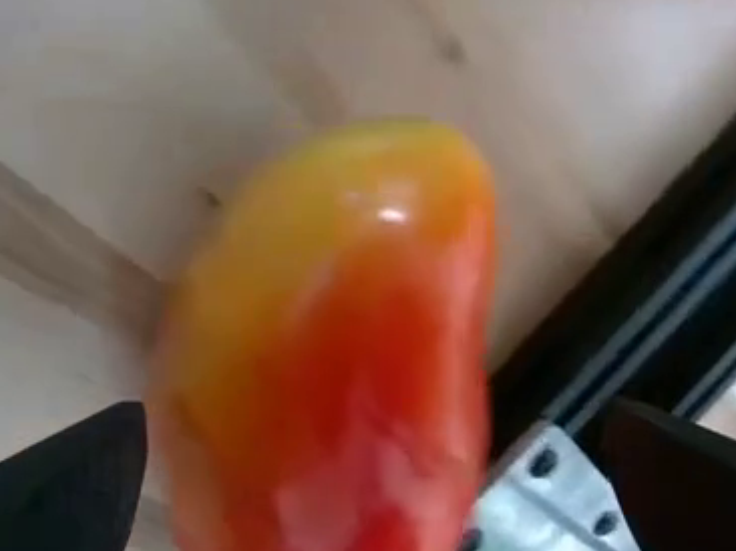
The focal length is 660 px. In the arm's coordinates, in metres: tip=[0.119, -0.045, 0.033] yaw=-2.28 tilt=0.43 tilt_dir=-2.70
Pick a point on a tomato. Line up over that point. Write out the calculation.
Tomato: pixel (318, 381)
Spot straight below the gripper: (399, 447)
Offset right in the image ≈ -0.014 m
Offset up in the image ≈ 0.017 m
Image right, in the arm's axes = (cos(yaw), sin(yaw)) = (cos(-2.28), sin(-2.28)) = (-0.651, -0.759)
Image up, in the arm's axes = (-sin(yaw), cos(yaw)) = (0.759, -0.651)
Move = offset right × image right + offset up × image up = -0.014 × (-0.651, -0.759) + 0.017 × (0.759, -0.651) = (0.022, 0.000) m
New position = tip + move = (0.119, -0.045) + (0.022, 0.000) = (0.141, -0.045) m
Distance to move = √(0.022² + 0.000²) = 0.022 m
Already lined up (within 0.02 m)? 0.022 ≥ 0.02, so no
